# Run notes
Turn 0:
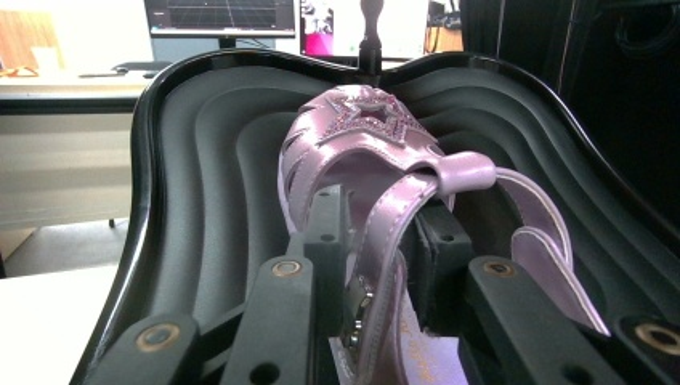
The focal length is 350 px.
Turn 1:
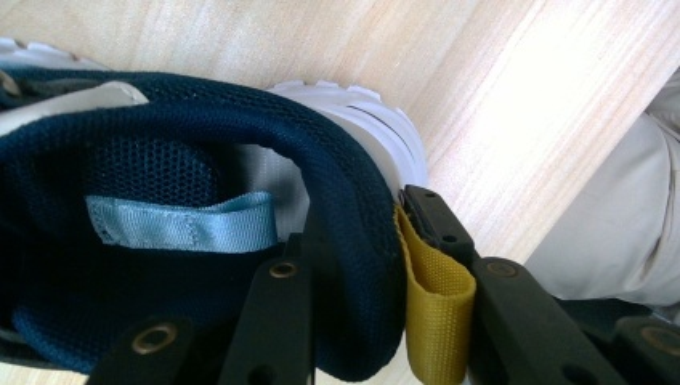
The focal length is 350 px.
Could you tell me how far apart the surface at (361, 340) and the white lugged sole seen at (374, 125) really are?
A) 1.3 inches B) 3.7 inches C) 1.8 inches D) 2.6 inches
B) 3.7 inches
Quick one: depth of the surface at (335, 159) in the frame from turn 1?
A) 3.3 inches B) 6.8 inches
A) 3.3 inches
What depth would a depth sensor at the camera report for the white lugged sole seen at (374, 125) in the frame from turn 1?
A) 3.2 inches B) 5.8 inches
B) 5.8 inches
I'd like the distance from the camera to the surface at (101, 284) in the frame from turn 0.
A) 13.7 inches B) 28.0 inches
A) 13.7 inches
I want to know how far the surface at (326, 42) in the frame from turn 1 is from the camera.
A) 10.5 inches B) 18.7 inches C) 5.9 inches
C) 5.9 inches
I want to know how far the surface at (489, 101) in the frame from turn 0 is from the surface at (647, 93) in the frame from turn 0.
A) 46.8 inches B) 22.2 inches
A) 46.8 inches
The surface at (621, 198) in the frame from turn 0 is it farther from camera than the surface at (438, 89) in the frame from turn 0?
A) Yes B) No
B) No
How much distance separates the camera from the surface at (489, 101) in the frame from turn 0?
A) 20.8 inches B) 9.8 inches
B) 9.8 inches
